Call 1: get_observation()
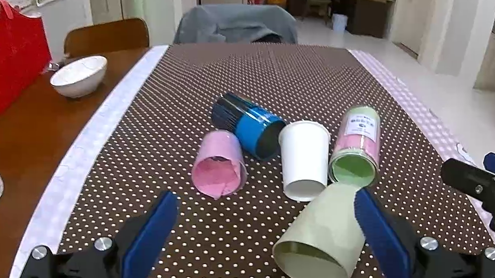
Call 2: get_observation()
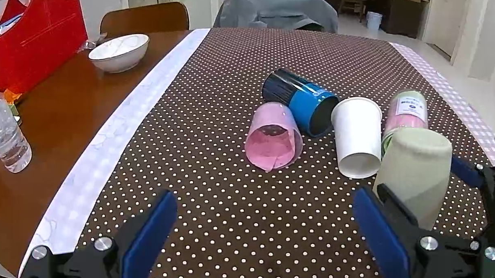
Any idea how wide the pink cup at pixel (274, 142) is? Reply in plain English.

It's about 66 mm across.

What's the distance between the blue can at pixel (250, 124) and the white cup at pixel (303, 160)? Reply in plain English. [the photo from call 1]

It's about 90 mm.

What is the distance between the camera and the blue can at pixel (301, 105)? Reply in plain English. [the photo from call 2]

About 334 mm from the camera.

